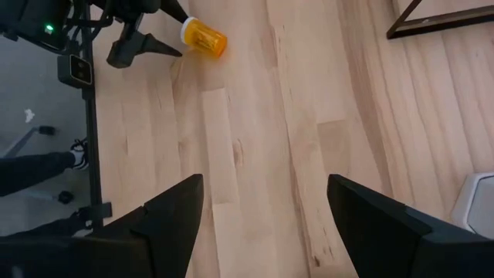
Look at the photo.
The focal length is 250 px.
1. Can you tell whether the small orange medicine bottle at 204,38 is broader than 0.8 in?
yes
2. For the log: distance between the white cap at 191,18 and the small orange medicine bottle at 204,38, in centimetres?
3.9 cm
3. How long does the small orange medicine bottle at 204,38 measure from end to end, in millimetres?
74 mm
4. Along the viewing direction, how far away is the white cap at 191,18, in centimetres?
40.2 cm
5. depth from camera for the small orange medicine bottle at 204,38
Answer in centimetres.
40.3 cm
